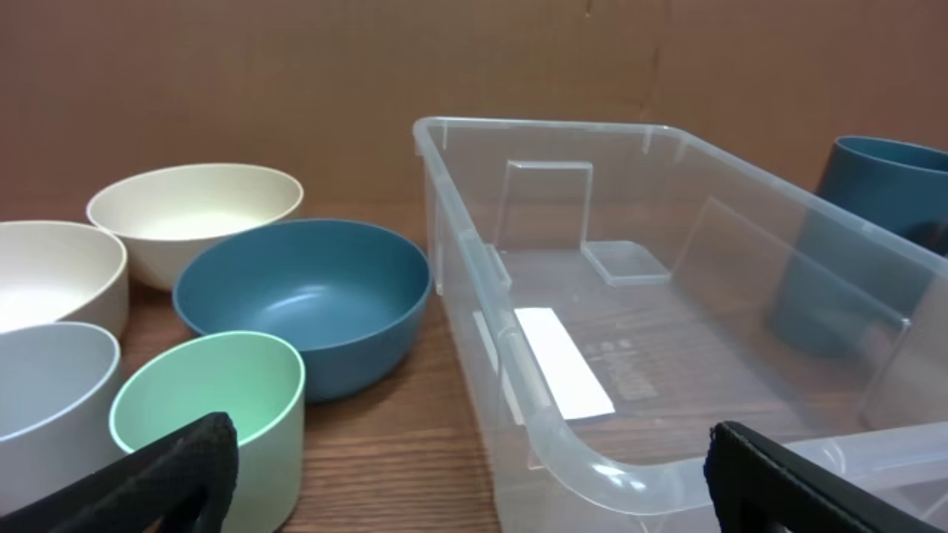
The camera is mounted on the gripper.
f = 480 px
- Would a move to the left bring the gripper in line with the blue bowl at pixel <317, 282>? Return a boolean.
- true
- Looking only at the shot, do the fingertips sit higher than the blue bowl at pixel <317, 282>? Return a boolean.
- False.
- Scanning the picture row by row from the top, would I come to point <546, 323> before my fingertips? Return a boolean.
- True.
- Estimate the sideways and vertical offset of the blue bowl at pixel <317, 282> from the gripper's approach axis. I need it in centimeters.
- You'd move 13.7 centimeters left and 12.0 centimeters down.
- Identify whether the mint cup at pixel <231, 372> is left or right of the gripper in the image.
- Left, that's it.
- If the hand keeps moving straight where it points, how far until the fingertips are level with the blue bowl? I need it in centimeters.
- Around 29.5 centimeters to go.
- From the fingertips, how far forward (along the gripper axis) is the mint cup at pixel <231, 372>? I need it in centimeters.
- 12.9 centimeters forward.
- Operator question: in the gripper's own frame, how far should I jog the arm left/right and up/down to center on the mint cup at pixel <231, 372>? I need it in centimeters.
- It's 12.8 centimeters left and 8.6 centimeters down.
